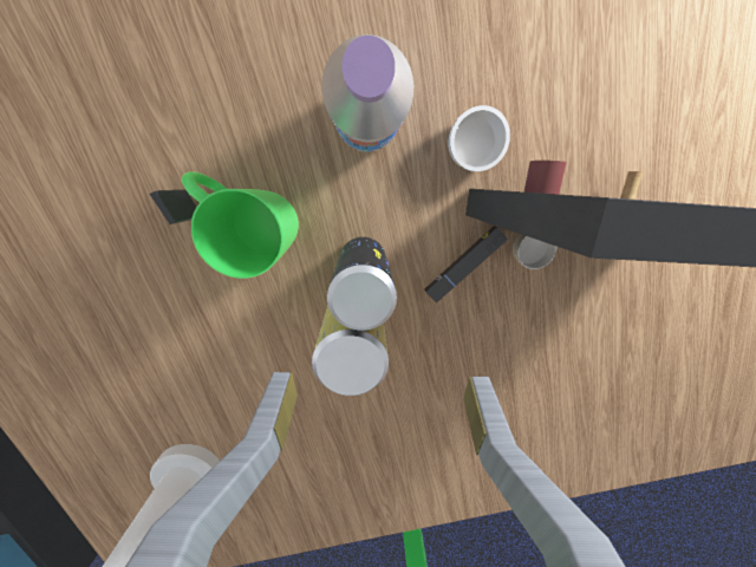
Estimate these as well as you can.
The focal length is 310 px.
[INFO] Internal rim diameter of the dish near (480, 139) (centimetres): 5
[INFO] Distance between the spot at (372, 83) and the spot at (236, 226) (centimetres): 23
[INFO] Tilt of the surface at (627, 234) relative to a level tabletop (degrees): 0
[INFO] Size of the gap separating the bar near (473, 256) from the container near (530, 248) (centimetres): 1
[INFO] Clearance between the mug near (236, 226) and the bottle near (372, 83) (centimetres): 8
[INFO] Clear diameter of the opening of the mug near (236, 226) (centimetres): 7
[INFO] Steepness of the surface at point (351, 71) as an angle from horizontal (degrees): 1
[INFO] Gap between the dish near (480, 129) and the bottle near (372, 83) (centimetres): 5
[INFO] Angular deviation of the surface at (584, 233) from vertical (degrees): 0
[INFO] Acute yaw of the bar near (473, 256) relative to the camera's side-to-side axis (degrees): 45
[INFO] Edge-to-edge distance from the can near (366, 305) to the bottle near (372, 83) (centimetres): 9
